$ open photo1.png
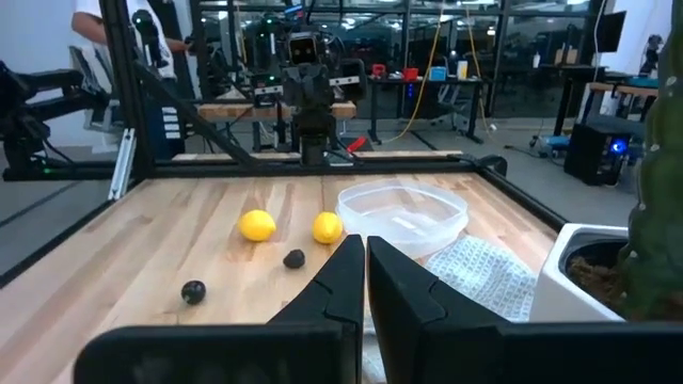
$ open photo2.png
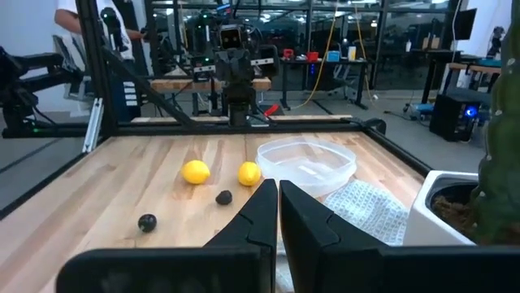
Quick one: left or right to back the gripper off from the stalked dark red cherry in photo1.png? right
